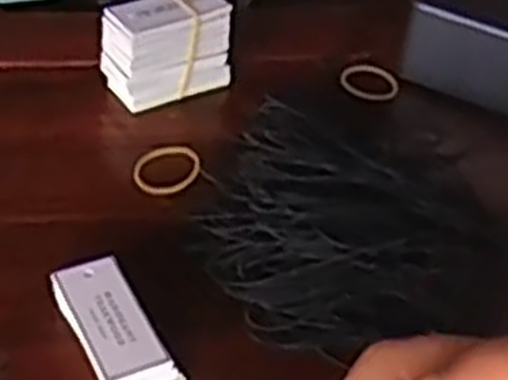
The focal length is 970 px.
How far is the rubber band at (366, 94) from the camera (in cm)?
51.7
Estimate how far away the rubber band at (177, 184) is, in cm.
45.7
